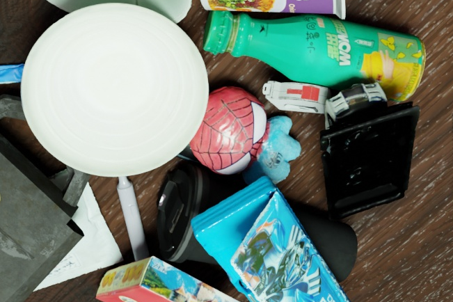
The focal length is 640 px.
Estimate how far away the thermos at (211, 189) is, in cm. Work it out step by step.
Opposite edges: (156, 209), (354, 232)
Real size across the line of sight ≈ 22.3 cm
Apparent size = √((354 - 156)² + (232 - 209)²) = 199 px
Depth = focal length · real size / apparent size = 640 · 22.3 / 199 = 71.7 cm
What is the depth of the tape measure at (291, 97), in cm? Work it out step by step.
Opposite edges: (261, 91), (328, 97)
Real size across the line of sight ≈ 6.8 cm
Apparent size = √((328 - 261)² + (97 - 91)²) = 67 px
Depth = focal length · real size / apparent size = 640 · 6.8 / 67 = 65.0 cm
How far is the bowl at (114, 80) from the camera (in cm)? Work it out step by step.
Opposite edges: (21, 90), (209, 90)
Real size across the line of sight ≈ 18.6 cm
Apparent size = 209 - 21 = 188 px
Depth = focal length · real size / apparent size = 640 · 18.6 / 188 = 63.3 cm
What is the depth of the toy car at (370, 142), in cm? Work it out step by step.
Opposite edges: (370, 82), (370, 208)
Real size across the line of sight ≈ 12.8 cm
Apparent size = 208 - 82 = 126 px
Depth = focal length · real size / apparent size = 640 · 12.8 / 126 = 65.0 cm
